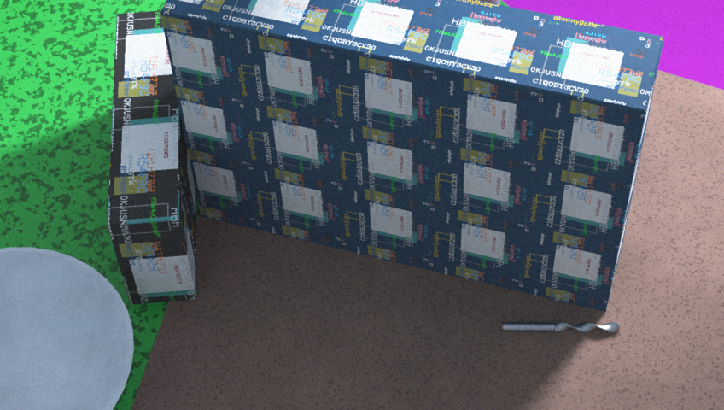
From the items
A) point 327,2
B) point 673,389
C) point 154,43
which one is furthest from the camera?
point 154,43

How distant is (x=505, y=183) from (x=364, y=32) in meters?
0.12

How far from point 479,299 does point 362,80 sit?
0.18 meters

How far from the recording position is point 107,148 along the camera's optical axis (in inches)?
38.05

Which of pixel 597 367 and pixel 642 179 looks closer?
pixel 597 367

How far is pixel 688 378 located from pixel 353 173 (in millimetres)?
236

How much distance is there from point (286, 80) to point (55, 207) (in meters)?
0.23

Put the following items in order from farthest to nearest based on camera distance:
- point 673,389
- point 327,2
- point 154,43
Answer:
point 154,43
point 673,389
point 327,2

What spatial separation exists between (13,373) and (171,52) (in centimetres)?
22.2

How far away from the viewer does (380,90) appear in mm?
774

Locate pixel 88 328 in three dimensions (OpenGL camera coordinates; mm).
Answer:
(-167, -75, -859)

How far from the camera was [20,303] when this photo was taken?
34.33 inches

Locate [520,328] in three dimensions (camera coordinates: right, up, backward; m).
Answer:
(0.097, -0.076, -0.863)

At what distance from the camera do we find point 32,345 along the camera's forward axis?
34.12 inches

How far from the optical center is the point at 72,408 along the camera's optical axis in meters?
0.84

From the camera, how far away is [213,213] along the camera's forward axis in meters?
0.92

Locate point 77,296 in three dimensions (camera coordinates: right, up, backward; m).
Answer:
(-0.175, -0.056, -0.862)

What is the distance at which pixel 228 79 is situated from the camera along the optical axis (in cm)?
80.6

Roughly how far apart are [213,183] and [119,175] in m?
0.07

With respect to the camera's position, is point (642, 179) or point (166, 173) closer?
point (166, 173)

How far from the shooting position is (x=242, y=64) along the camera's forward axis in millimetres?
792

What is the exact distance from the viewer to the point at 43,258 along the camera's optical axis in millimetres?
861

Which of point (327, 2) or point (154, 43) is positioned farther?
point (154, 43)
